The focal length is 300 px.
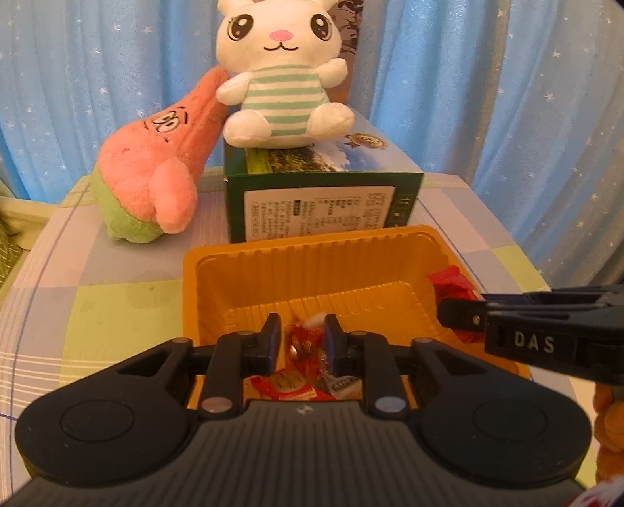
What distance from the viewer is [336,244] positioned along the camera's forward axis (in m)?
0.293

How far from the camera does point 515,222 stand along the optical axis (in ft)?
2.232

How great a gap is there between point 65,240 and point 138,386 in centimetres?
40.9

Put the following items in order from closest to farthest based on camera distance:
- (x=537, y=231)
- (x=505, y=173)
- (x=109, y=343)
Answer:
(x=109, y=343) → (x=505, y=173) → (x=537, y=231)

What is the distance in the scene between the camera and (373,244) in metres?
0.307

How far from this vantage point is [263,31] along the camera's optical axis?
0.203 metres

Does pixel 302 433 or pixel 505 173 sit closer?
pixel 302 433

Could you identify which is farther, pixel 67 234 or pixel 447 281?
pixel 67 234

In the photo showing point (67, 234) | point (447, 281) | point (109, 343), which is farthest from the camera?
point (67, 234)

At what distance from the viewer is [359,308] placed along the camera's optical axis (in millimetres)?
317

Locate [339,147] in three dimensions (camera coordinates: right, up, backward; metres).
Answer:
(0.030, 0.114, -0.304)

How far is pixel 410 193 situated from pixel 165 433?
0.311m

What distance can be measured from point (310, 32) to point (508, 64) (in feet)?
1.700

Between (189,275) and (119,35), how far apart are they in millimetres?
569

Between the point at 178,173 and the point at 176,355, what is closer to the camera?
the point at 176,355

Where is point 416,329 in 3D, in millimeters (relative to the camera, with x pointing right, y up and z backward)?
(115, -84, -305)

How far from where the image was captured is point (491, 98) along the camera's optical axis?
1.427ft

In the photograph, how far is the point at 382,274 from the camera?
334 millimetres

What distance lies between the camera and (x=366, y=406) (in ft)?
0.201

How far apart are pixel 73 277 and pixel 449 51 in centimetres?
74.8

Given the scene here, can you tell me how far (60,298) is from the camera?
10.15 inches

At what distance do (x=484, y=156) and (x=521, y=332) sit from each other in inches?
26.55

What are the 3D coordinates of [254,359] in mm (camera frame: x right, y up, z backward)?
(-19, -35, -92)
